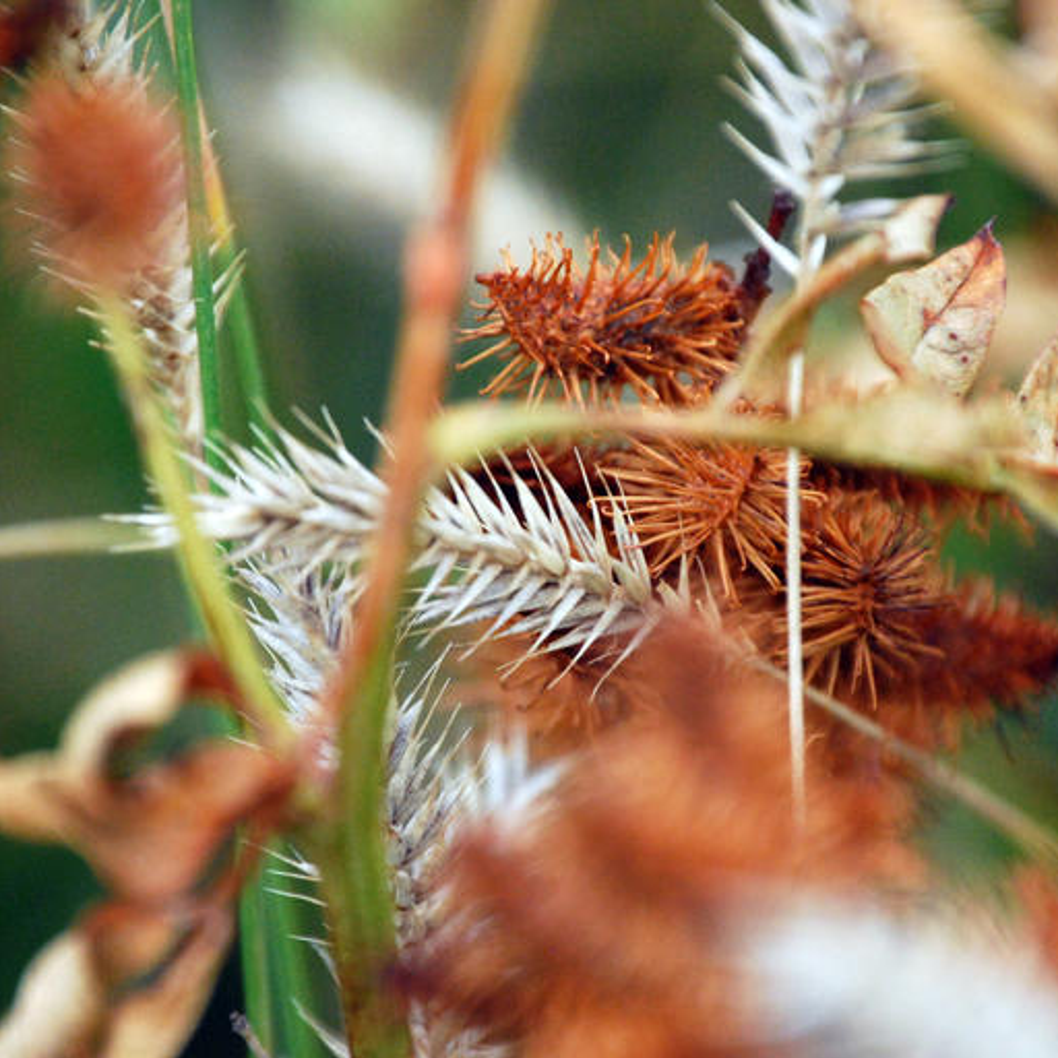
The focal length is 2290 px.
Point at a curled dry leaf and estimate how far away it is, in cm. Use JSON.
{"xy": [122, 811], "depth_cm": 10.8}
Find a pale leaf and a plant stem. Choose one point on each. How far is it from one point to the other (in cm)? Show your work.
Pale leaf: at (38, 1040), depth ~ 11.3 cm
Plant stem: at (191, 534), depth ~ 12.5 cm
Gap in the image plane ~ 2.6 cm
Depth gap = 12.5 - 11.3 = 1.2 cm
Total distance = sqrt(gap in the image plane**2 + depth gap**2) = sqrt(2.6**2 + 1.2**2) = 2.9 cm
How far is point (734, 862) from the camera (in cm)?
10.8
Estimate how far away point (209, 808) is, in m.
0.108
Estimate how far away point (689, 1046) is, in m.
0.107
